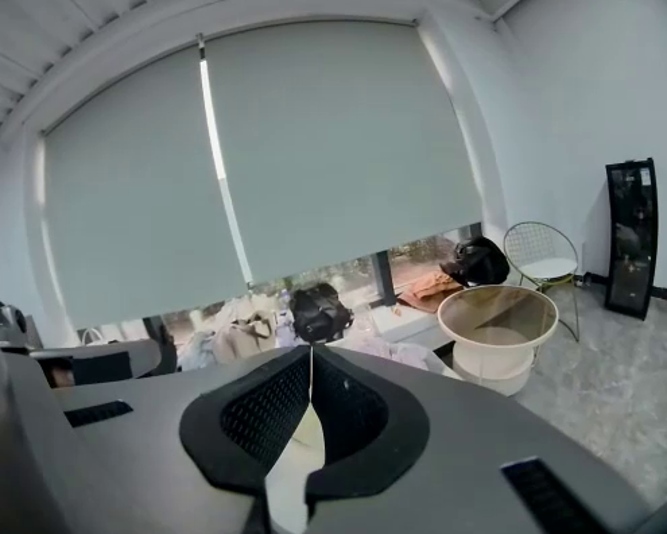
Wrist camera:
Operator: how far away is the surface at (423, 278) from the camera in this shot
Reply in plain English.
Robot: About 139.1 cm from the camera.
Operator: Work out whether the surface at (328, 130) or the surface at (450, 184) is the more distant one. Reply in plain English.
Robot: Looks like the surface at (450, 184).
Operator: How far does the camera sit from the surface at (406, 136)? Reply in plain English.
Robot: Maybe 116.0 cm.
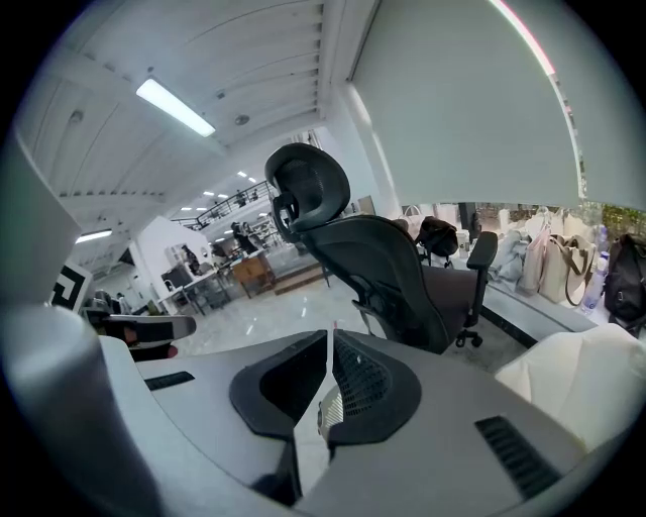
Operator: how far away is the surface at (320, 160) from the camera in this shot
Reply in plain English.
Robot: About 25.1 cm from the camera.
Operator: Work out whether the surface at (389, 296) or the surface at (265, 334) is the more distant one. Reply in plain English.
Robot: Looks like the surface at (265, 334).
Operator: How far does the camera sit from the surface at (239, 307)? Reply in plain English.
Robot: Maybe 254.6 cm.
